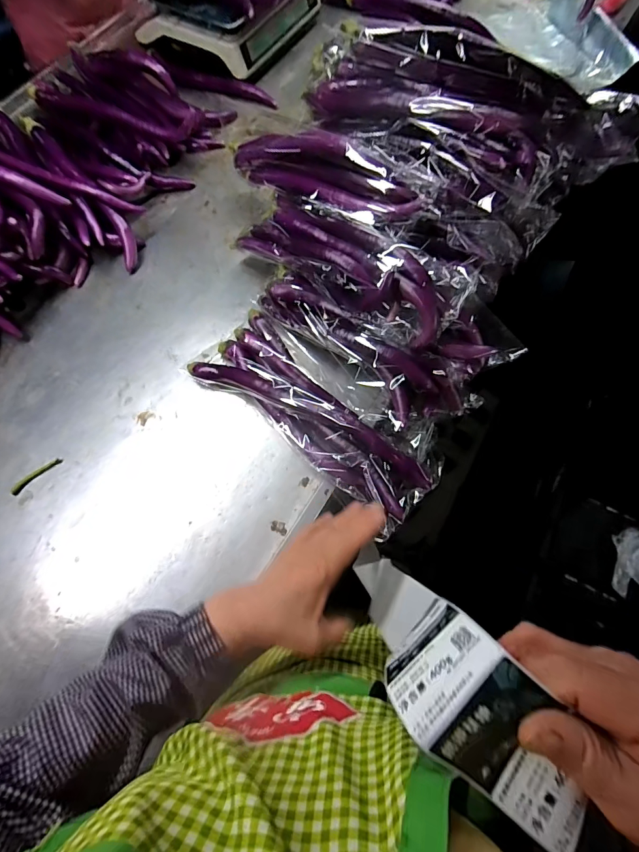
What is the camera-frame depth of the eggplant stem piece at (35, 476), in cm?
58.2
